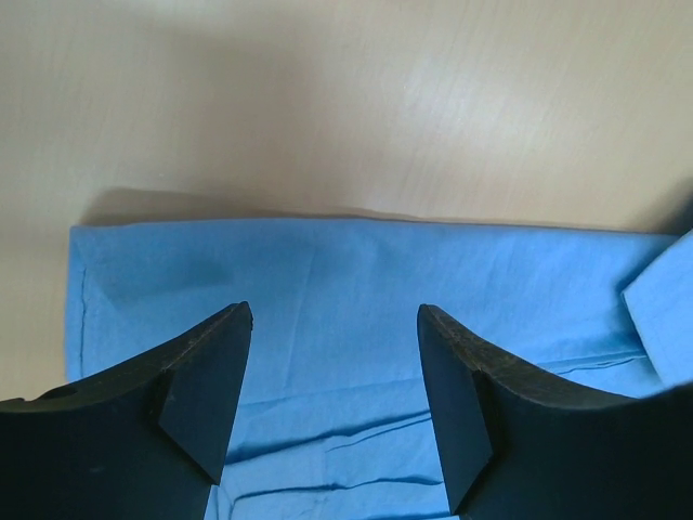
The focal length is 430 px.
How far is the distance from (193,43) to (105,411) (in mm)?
125

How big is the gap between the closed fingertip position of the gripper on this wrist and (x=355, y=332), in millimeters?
55

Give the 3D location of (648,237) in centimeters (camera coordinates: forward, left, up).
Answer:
(22.0, -15.6, 1.5)

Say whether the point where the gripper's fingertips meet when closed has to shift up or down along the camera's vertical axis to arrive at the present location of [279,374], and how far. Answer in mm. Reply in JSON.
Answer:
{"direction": "down", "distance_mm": 35}

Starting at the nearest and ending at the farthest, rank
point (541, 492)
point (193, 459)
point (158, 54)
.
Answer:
point (541, 492)
point (193, 459)
point (158, 54)

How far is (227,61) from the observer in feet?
0.476

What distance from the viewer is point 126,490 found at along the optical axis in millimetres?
70

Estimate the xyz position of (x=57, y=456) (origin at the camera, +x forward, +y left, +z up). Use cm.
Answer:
(5.4, 3.7, -2.4)

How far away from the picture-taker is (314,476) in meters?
0.243

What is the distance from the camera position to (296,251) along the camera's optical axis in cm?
17.8

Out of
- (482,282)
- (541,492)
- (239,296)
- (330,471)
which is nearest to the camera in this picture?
(541,492)

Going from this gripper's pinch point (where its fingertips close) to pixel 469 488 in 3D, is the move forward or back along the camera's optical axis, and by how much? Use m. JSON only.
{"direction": "back", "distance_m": 0.062}

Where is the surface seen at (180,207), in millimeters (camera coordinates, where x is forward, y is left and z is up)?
(163, 65, 23)

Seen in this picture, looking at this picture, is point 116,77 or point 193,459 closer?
point 193,459

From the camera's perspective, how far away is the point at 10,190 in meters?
0.146

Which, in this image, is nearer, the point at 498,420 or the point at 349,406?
the point at 498,420

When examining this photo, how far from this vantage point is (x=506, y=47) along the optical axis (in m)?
0.165

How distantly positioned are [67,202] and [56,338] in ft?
0.199

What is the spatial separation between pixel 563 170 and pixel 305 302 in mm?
134

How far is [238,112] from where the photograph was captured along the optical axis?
15.3 centimetres

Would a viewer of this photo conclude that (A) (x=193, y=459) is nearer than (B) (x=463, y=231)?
Yes

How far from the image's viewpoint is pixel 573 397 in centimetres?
6.7

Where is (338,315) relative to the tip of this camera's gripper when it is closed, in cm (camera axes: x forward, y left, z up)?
(4.6, -0.1, -0.7)

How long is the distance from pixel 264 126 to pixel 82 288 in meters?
0.097

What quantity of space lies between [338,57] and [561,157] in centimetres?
11.2

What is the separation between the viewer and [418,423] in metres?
0.241

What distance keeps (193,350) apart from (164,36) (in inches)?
4.15
